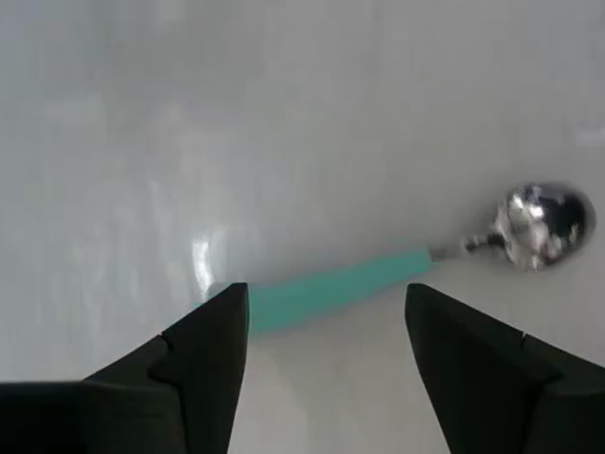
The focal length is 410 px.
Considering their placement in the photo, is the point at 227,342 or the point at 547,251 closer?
the point at 227,342

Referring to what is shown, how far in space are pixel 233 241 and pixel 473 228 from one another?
12.2 centimetres

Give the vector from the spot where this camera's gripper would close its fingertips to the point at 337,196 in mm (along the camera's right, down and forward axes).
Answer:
(11, -36, 102)

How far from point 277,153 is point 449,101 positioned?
3.66 inches

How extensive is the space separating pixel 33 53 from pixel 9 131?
45 mm

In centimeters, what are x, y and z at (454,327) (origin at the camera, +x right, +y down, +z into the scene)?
(3.0, 2.0, 8.1)

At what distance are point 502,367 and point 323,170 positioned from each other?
0.513 ft

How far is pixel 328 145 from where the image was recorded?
0.700ft

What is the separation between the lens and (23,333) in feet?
0.681

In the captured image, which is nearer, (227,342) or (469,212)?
(227,342)

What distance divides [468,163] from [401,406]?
5.02 inches

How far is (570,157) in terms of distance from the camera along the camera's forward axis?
0.694 ft

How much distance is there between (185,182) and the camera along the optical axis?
0.213 meters

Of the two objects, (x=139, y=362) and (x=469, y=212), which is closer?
(x=139, y=362)

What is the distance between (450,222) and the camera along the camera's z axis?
21.0 centimetres

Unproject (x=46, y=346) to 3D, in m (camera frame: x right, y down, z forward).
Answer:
(-0.134, 0.062, 0.207)

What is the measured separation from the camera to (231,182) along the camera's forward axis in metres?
0.213

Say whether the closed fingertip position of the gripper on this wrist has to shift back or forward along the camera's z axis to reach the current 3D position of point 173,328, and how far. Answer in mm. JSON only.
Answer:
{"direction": "back", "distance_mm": 32}

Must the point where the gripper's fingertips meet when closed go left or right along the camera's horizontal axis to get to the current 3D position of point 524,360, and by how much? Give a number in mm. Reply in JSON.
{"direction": "right", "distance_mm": 29}

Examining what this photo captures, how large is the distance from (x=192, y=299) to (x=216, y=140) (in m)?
0.084

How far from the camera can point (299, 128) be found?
214 millimetres

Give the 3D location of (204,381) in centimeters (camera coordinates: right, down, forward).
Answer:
(-1.7, 2.7, 6.9)

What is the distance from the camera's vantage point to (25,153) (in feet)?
0.704

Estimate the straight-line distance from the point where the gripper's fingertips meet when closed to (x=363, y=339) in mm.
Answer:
106

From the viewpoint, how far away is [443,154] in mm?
212
